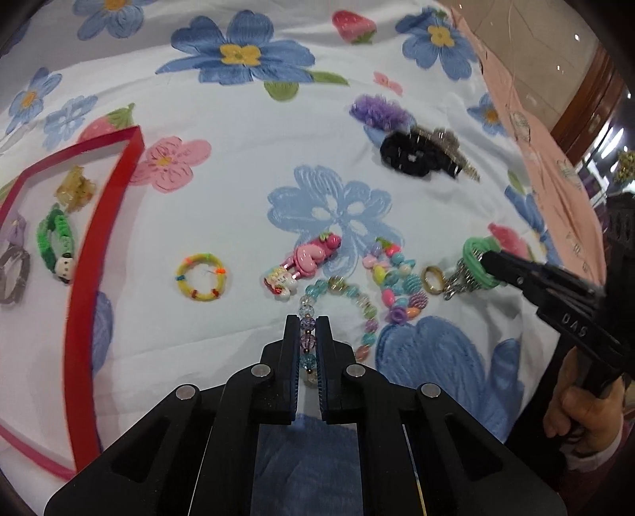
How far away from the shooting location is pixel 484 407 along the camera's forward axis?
12.2 cm

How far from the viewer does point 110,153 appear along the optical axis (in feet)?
0.589

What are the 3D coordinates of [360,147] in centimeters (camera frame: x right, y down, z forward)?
(6.0, -12.5, 24.3)

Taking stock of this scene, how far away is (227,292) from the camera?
0.140 metres

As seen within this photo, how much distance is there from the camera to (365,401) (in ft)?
0.206

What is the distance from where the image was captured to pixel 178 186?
17.4 cm

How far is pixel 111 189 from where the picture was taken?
5.38 inches

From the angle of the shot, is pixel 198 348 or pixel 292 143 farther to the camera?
pixel 292 143

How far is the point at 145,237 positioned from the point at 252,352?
0.110m

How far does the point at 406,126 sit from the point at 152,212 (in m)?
0.332

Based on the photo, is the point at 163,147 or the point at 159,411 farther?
the point at 163,147

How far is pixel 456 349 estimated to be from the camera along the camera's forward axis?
142 millimetres

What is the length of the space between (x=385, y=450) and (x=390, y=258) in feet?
0.485

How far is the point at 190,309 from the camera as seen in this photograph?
12.9 cm

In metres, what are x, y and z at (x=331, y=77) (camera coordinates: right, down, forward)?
(0.045, -0.324, 0.343)

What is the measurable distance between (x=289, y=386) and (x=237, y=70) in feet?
1.356

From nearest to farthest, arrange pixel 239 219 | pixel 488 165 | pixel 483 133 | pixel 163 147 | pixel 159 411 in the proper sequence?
pixel 159 411 < pixel 239 219 < pixel 163 147 < pixel 488 165 < pixel 483 133

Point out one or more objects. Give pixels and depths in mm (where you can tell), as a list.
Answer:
- red tray (102, 222): 128 mm
- pastel beaded bracelet (359, 302)
- pink hair clip (314, 258): 159 mm
- green braided tie (56, 242)
- bright bead string (397, 286)
- yellow hair ring (201, 277)
